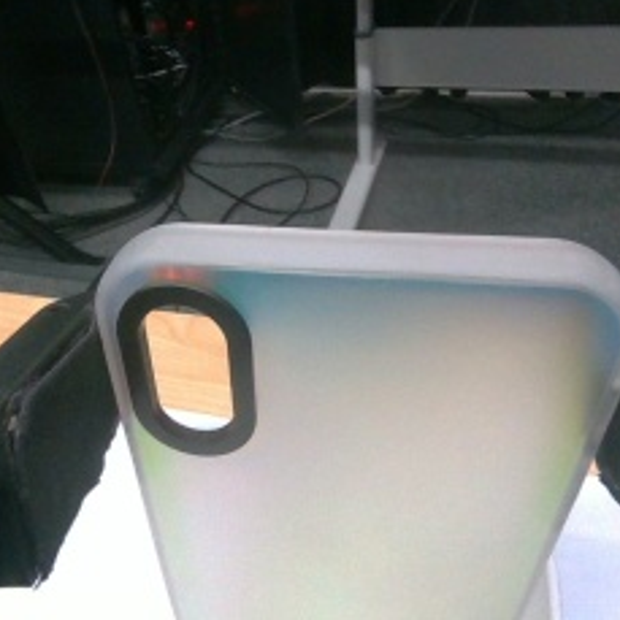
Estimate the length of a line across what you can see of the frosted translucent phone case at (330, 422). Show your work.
Real size ≈ 6.5 cm
Endpoints: (123, 422), (607, 422)
Apparent size = 607 − 123 = 484 px
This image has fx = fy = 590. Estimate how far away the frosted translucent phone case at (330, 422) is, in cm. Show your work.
Depth = focal length × real size / apparent size = 590 × 6.5 / 484 = 7.9 cm
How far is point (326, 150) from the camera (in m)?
1.821
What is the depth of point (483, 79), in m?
1.470
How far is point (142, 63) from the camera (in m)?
1.628
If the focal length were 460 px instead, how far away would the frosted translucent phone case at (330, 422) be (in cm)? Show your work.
Depth = focal length × real size / apparent size = 460 × 6.5 / 484 = 6.2 cm
